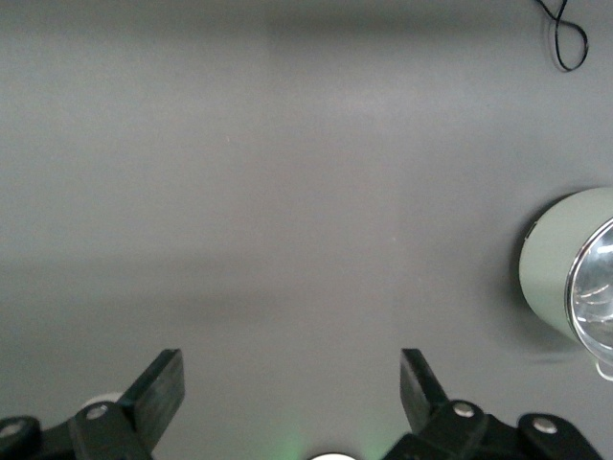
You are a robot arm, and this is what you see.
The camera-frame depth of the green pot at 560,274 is 0.53 m.
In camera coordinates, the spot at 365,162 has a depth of 0.59 m.
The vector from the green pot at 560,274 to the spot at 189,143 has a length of 0.59 m.
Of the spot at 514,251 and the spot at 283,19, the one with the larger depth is the spot at 514,251.
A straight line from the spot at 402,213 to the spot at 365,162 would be 0.10 m long.
